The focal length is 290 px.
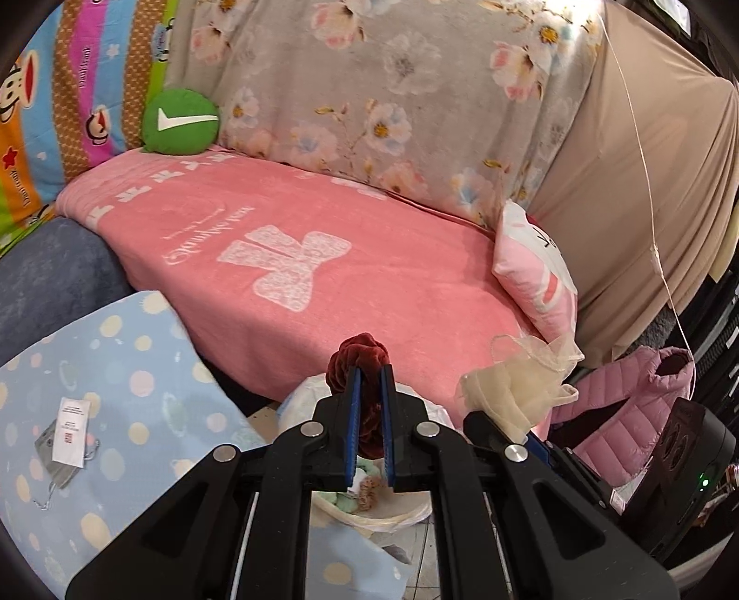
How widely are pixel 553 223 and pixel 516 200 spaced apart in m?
0.152

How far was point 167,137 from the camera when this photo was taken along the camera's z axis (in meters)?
0.787

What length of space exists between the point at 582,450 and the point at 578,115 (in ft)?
3.243

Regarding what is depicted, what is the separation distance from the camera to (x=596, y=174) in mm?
616

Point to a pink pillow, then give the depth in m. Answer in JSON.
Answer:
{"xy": [537, 267], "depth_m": 0.623}

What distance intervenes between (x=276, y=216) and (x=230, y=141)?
2.070 feet

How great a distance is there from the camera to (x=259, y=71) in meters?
0.730

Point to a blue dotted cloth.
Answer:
[113, 402]

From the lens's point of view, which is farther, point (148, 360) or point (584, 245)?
point (584, 245)

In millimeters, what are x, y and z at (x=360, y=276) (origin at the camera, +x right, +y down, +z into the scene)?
(-19, -50, 599)

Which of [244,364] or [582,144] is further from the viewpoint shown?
[582,144]

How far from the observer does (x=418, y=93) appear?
70.0 centimetres

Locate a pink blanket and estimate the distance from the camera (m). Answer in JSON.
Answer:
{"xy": [323, 258], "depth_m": 0.607}

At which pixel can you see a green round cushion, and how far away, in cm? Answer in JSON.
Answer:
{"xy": [181, 121], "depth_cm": 79.0}

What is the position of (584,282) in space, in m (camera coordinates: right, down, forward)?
(0.833, -0.067, 0.879)

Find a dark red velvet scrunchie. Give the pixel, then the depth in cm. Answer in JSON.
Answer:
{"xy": [358, 358], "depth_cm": 13.1}

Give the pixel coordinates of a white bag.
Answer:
(397, 514)

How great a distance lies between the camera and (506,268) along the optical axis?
24.09 inches

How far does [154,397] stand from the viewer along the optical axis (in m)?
0.317

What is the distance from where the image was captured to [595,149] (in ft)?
1.844

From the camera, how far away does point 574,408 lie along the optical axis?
2.256ft

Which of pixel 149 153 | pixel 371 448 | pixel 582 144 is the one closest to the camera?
pixel 371 448

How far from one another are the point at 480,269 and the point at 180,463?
2.618 ft
